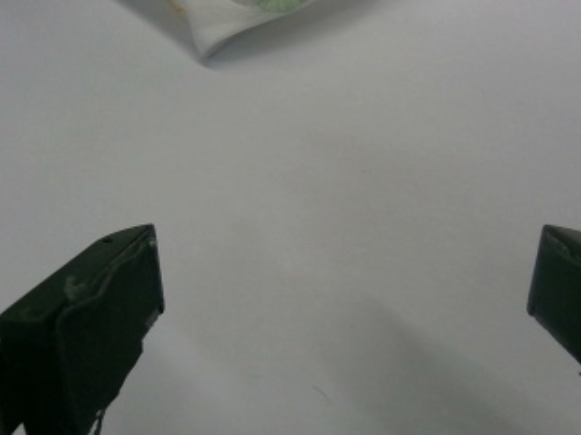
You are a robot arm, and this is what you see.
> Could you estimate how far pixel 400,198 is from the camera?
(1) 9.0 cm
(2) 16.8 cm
2
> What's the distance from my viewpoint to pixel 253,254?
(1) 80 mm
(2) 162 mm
2
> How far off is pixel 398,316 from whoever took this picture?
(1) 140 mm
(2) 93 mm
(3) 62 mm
1
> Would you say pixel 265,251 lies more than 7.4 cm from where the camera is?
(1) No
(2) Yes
2
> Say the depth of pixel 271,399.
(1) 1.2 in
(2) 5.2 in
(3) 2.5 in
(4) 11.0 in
2
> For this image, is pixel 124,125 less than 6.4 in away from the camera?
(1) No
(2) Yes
1
